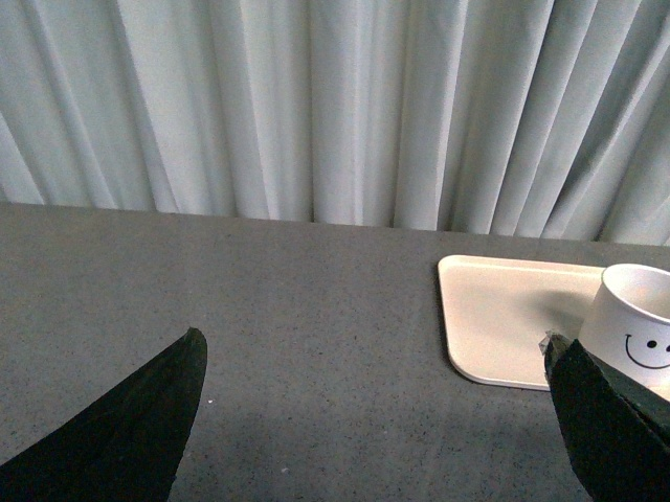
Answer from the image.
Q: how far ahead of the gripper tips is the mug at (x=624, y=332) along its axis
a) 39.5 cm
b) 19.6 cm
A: b)
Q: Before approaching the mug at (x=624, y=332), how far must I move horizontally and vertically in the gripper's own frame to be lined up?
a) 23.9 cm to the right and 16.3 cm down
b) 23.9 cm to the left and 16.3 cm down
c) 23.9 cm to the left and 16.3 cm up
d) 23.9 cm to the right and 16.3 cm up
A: a)
